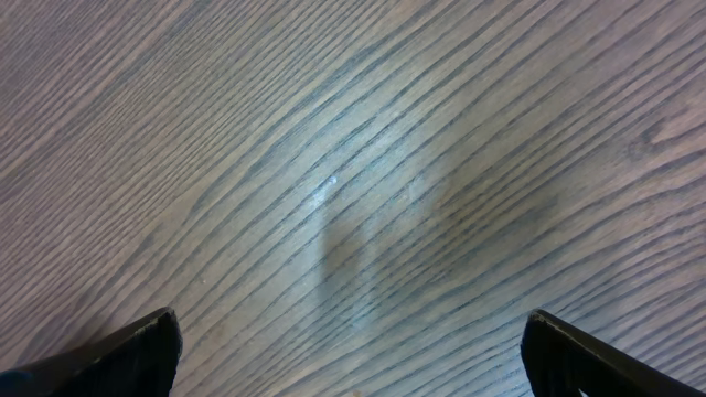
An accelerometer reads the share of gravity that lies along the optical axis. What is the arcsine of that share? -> 80°.
